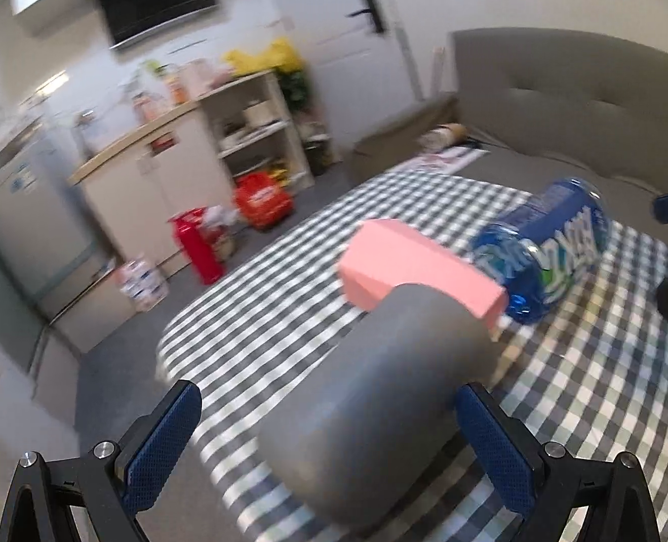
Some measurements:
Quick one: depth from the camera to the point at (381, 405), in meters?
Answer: 0.10 m
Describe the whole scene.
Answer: A gripper with blue pads reaches toward a grey rounded object on a table with a black and white checked cloth. A pink block and a blue bottle with a label lie beside it. Behind the table are a grey sofa, a white door, and cabinets with assorted items on and around them.
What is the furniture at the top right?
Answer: It is a grey sofa with a tufted back.
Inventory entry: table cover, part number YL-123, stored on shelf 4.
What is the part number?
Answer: YL-123
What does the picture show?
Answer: A gripper is poised around a grey object on a checked tablecloth in a room with a sofa and cabinets.
